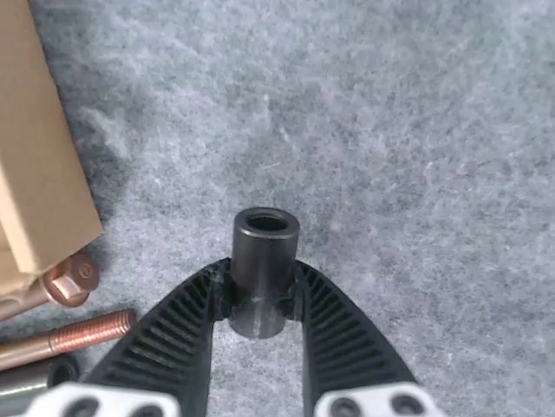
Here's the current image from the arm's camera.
Prompt: Tell me how far it is between the surface at (145, 152) and the surface at (276, 379).
[A] 8.2 inches [B] 3.9 inches [C] 1.8 inches
Response: B

Prompt: What's the distance from my viewpoint to the surface at (228, 342)?
[A] 3.7 inches [B] 2.3 inches [C] 6.0 inches
Response: C

Prompt: So is the surface at (81, 134) further from the camera than 9.1 inches, would you say?
[A] Yes [B] No
Response: B

Prompt: So how far is the surface at (531, 22) from the surface at (228, 342)?
[A] 5.9 inches [B] 2.8 inches
Response: A

Prompt: Could you tell me how far apart the surface at (199, 66) and the surface at (81, 134) really are?
[A] 3.1 inches [B] 1.9 inches
Response: B

Prompt: distance from camera to the surface at (531, 22)?
[A] 4.8 inches [B] 2.7 inches [C] 8.5 inches
Response: A

Prompt: What's the camera's distance to the surface at (276, 379)?
[A] 2.7 inches [B] 13.2 inches [C] 6.0 inches
Response: C

Prompt: What's the camera depth reading for the surface at (145, 152)?
[A] 5.4 inches [B] 15.3 inches [C] 3.2 inches [D] 9.1 inches
Response: A

